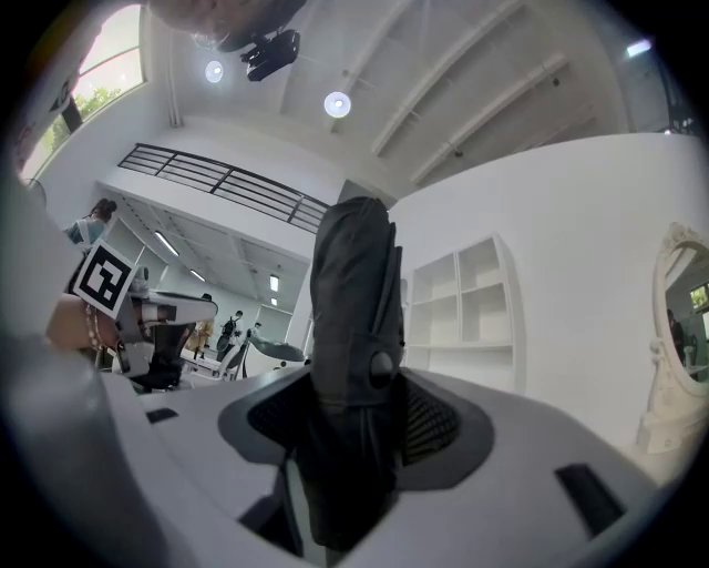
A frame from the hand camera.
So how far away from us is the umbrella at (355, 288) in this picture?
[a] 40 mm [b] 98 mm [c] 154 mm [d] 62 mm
b

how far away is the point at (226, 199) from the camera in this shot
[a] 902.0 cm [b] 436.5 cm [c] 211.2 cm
c

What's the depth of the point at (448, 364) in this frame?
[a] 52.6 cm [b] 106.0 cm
b

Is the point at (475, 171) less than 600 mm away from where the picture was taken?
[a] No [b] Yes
a

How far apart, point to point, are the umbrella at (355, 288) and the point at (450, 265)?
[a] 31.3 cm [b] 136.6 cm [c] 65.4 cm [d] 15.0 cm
b

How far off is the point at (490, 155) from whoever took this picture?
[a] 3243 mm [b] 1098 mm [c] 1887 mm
a

